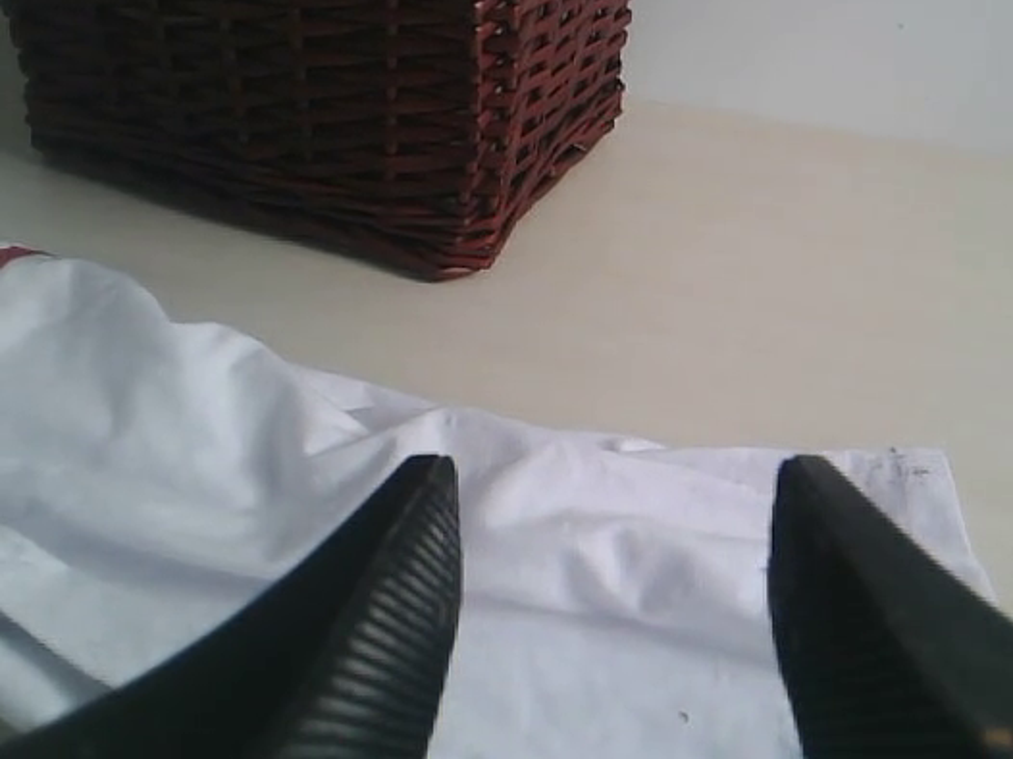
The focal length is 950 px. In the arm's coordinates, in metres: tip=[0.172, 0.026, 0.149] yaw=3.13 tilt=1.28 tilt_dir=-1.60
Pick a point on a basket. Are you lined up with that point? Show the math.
Basket: at (328, 26)
Going straight down, the gripper lands: below the picture
Error right in the picture ≈ -0.115 m
Error up in the picture ≈ 0.309 m
Picture right, in the arm's axes = (cos(yaw), sin(yaw)) = (cos(3.13), sin(3.13)) = (-1.000, 0.012)
Picture up, in the arm's axes = (-sin(yaw), cos(yaw)) = (-0.012, -1.000)
Move = error right × picture right + error up × picture up = -0.115 × (-1.000, 0.012) + 0.309 × (-0.012, -1.000) = (0.111, -0.310) m
Goal = tip + move = (0.172, 0.026) + (0.111, -0.310) = (0.283, -0.284) m
Distance to move = √(0.111² + (-0.310)²) = 0.329 m
Lined up (within 0.02 m)? 0.329 ≥ 0.02, so no
